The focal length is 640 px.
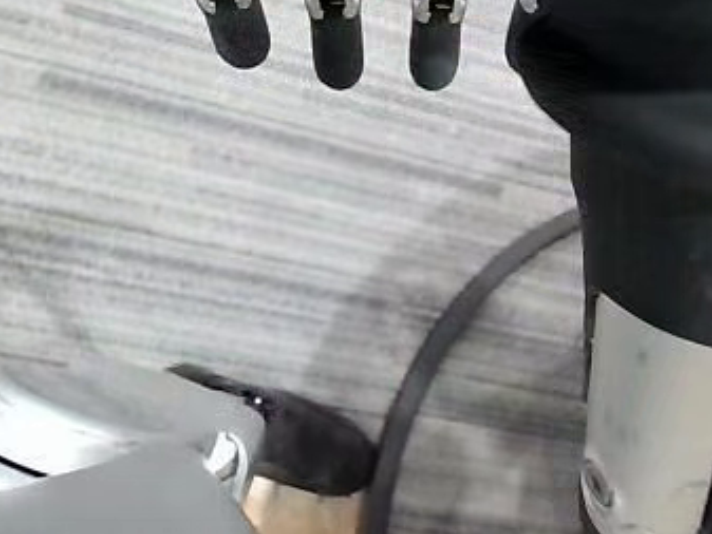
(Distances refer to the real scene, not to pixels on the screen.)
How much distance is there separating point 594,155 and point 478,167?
1.776ft

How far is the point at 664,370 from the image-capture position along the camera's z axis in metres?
0.073

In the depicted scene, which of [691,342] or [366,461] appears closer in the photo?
[691,342]

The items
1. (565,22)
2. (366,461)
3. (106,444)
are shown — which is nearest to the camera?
(565,22)

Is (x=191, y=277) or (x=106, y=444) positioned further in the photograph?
(x=191, y=277)

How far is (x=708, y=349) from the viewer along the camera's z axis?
0.068 meters

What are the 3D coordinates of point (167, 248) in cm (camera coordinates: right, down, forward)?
(-15.5, -1.7, 54.5)

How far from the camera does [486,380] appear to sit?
22.32 inches

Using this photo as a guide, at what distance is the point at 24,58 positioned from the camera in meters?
0.553

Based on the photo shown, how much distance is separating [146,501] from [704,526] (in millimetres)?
132

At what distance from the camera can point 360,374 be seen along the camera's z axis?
54.9cm

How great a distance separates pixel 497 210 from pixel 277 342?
236 millimetres

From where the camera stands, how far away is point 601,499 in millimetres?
87

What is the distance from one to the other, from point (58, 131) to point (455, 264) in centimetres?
35.7

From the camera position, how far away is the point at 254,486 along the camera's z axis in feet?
1.731

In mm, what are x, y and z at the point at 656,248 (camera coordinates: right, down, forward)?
(33, -2, 67)

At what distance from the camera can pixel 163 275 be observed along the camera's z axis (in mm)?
541

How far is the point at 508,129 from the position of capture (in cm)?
61.2

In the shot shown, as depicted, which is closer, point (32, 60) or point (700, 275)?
point (700, 275)

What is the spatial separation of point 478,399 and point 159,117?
1.220ft

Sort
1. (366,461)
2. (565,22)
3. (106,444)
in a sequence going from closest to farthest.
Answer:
(565,22) → (106,444) → (366,461)

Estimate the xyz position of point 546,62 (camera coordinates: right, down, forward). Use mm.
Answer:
(21, -22, 67)
